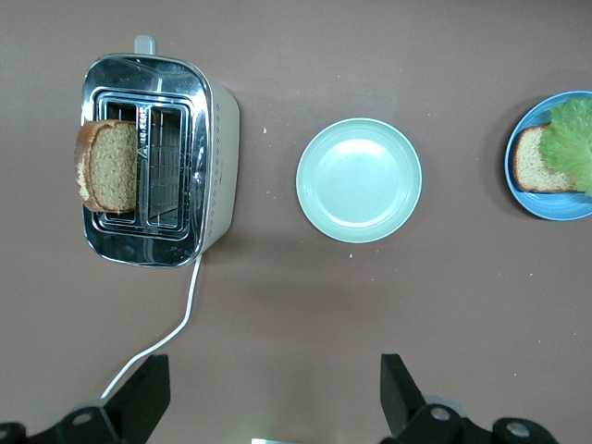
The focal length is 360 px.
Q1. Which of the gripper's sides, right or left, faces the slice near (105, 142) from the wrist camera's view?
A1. left

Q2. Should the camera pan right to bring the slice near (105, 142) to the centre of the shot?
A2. no

